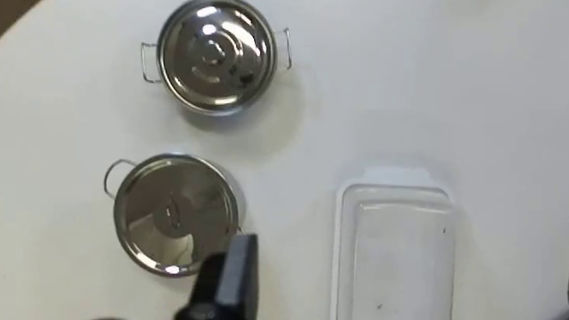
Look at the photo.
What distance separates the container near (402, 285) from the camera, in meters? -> 0.508 m
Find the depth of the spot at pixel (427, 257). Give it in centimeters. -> 50.6 cm
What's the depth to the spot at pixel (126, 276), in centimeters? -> 54.1 cm
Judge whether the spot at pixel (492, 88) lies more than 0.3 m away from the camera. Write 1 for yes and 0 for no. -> 1
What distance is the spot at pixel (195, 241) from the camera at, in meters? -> 0.459 m
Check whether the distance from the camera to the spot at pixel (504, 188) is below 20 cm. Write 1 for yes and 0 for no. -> 0
